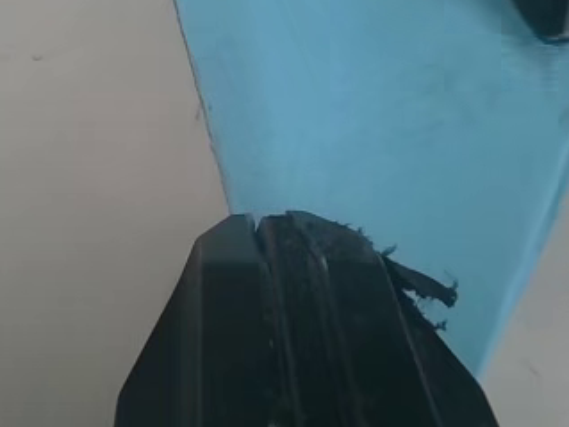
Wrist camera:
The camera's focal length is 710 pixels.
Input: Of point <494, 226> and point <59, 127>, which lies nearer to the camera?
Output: Point <494, 226>
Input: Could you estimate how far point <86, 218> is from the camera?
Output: Approximately 108 mm
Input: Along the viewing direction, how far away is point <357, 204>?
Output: Approximately 98 mm
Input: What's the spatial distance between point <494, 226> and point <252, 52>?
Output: Approximately 45 mm
